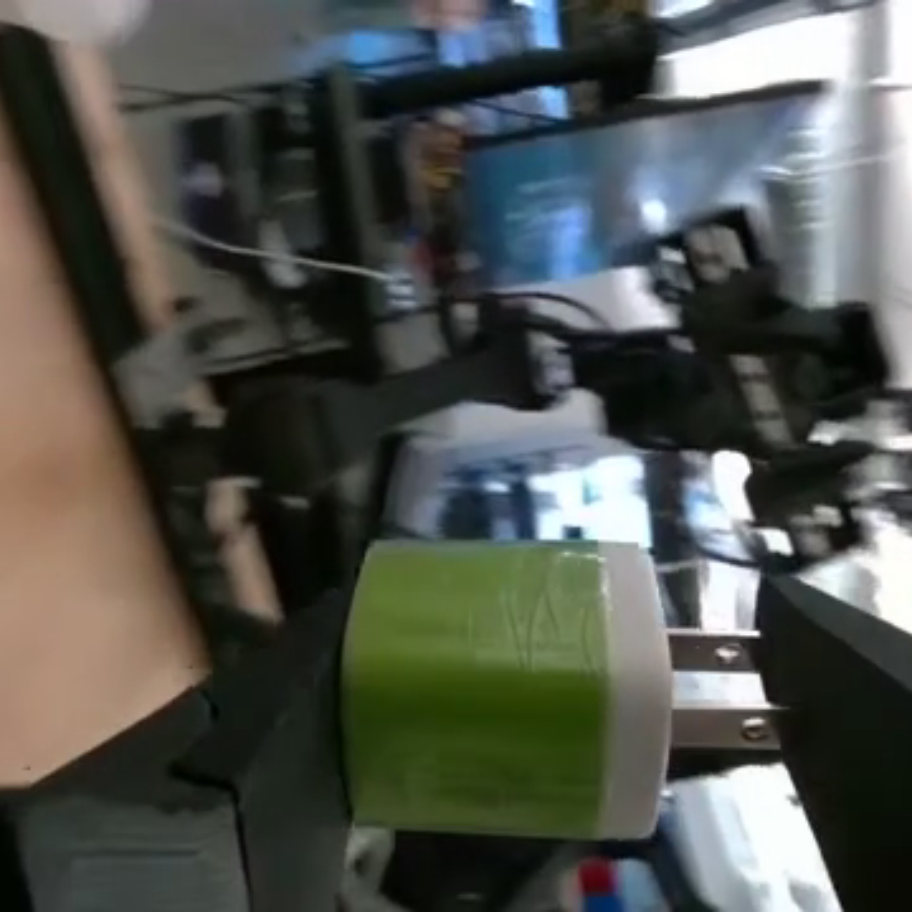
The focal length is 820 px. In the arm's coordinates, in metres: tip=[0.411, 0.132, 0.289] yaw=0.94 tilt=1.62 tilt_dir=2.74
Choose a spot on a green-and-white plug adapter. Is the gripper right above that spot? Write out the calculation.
Green-and-white plug adapter: pixel (502, 685)
Going straight down, the gripper lands: left of the image
Gap right in the image ≈ -0.001 m
Gap up in the image ≈ -0.027 m
Image right, in the arm's axes = (cos(yaw), sin(yaw)) = (cos(0.94), sin(0.94)) = (0.590, 0.808)
Image up, in the arm's axes = (-sin(yaw), cos(yaw)) = (-0.808, 0.590)
Move = gap right × image right + gap up × image up = -0.001 × (0.590, 0.808) + (-0.027) × (-0.808, 0.590) = (0.021, -0.017) m
New position = tip + move = (0.411, 0.132) + (0.021, -0.017) = (0.432, 0.115) m
Length of the move = √(0.021² + (-0.017)²) = 0.027 m
Lined up (within 0.02 m)? 0.027 ≥ 0.02, so no
